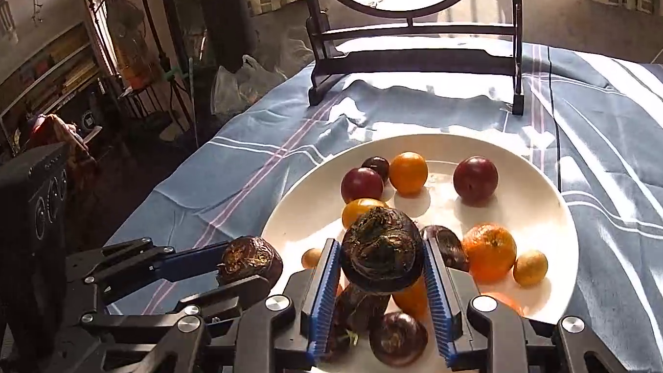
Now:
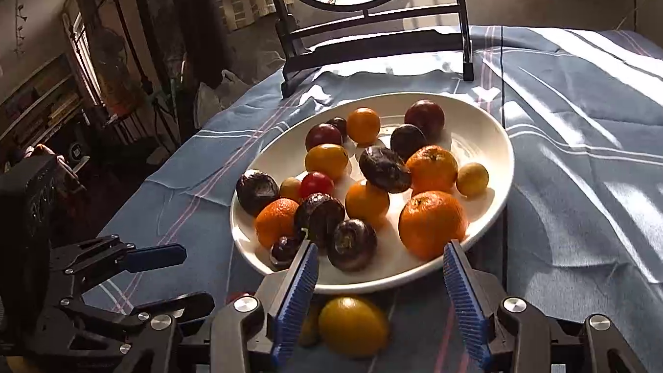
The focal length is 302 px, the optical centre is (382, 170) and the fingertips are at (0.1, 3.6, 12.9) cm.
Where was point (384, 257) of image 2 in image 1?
[434, 352]
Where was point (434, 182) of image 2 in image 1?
[493, 270]
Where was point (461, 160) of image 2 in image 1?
[518, 241]
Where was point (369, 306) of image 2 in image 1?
out of view
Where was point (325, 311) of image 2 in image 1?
out of view
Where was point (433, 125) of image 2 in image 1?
[486, 187]
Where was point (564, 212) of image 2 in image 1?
[613, 309]
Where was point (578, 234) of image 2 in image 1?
[621, 334]
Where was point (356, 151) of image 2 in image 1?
[397, 197]
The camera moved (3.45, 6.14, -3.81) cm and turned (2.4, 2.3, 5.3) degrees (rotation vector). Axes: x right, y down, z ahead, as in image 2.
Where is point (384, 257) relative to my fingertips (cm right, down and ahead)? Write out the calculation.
In image 1: (434, 352)
Lens distortion: too large to triangulate
Estimated depth: about 20.7 cm
Right of the camera = (x - centre x) * depth / focal length = (384 - 382) * 20.7 / 302 = 0.1 cm
Down from the camera = (y - centre y) * depth / focal length = (257 - 170) * 20.7 / 302 = 6.0 cm
Offset = (right, down, depth) - fingertips = (0.1, 6.0, 20.7) - (0.1, 3.6, 12.9) = (0.0, 2.4, 7.8) cm
Between the fingers? no
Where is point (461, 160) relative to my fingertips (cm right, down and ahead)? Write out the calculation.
In image 1: (518, 241)
Lens distortion: large, but it has little effect on this depth
Without the rotation = (518, 241) rotated by (-2.4, -2.3, -5.3) degrees = (511, 241)
Disparity in y = 241 - 160 = 81 px
Pixels from centre = 241 - 170 = 71 px
Depth = (focal length * move down - pixels from centre * move ahead) / disparity = (302 * 6.14 - 71 * (-3.81)) / 81 = (1854.28 - (-270.51)) / 81 = 2124.79 / 81 = 26.2 cm
Right of the camera = (x - centre x) * depth / focal length = (461 - 382) * 26.2 / 302 = 6.9 cm
Down from the camera = (y - centre y) * depth / focal length = (160 - 170) * 26.2 / 302 = -0.9 cm
Offset = (right, down, depth) - fingertips = (6.9, -0.9, 26.2) - (0.1, 3.6, 12.9) = (6.8, -4.5, 13.3) cm
Between the fingers? no
